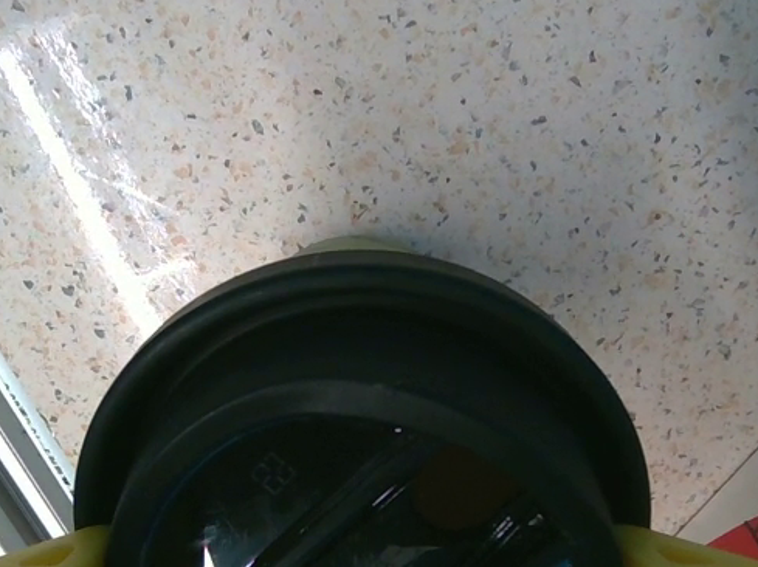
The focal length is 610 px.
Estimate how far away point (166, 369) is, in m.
0.08
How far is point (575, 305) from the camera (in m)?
0.20
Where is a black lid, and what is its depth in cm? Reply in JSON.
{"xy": [361, 471], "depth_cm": 7.6}
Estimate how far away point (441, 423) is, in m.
0.07
